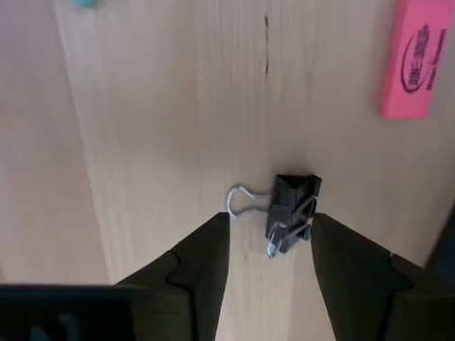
Q1. From the camera's view, which side of the pink eraser, right or left, is farther from the gripper?
A1. right

Q2. Sorting the image centre and the pink eraser by x descending, which comes first, the centre or the object?
A2. the object

